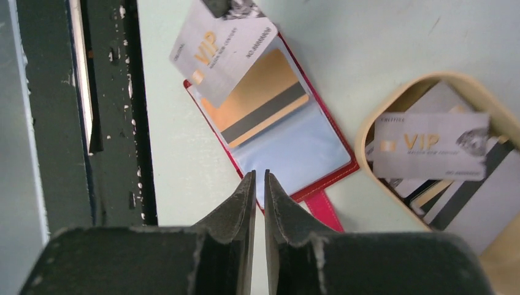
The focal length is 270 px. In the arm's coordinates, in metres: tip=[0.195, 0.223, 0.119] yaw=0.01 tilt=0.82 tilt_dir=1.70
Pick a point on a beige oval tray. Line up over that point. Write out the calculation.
Beige oval tray: pixel (501, 255)
Spot straight below the gripper: (274, 157)
Gap right in the picture ≈ 0.199 m
Gap up in the picture ≈ -0.084 m
Picture right, in the arm's axes = (cos(yaw), sin(yaw)) = (cos(0.01), sin(0.01)) = (1.000, 0.010)
Picture up, in the arm's axes = (-sin(yaw), cos(yaw)) = (-0.010, 1.000)
Move = gap right × picture right + gap up × picture up = 0.199 × (1.000, 0.010) + (-0.084) × (-0.010, 1.000) = (0.200, -0.082) m
Goal = tip + move = (0.195, 0.223) + (0.200, -0.082) = (0.395, 0.141) m
Distance to move = √(0.200² + (-0.082)²) = 0.216 m
Lined up already (within 0.02 m)? 0.216 ≥ 0.02, so no
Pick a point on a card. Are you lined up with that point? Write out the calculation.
Card: pixel (430, 144)
Spot straight below the gripper: (274, 157)
Gap right in the picture ≈ 0.128 m
Gap up in the picture ≈ 0.014 m
Picture right, in the arm's axes = (cos(yaw), sin(yaw)) = (cos(0.01), sin(0.01)) = (1.000, 0.010)
Picture up, in the arm's axes = (-sin(yaw), cos(yaw)) = (-0.010, 1.000)
Move = gap right × picture right + gap up × picture up = 0.128 × (1.000, 0.010) + 0.014 × (-0.010, 1.000) = (0.128, 0.015) m
Goal = tip + move = (0.195, 0.223) + (0.128, 0.015) = (0.323, 0.238) m
Distance to move = √(0.128² + 0.015²) = 0.129 m
Lined up (within 0.02 m)? 0.129 ≥ 0.02, so no
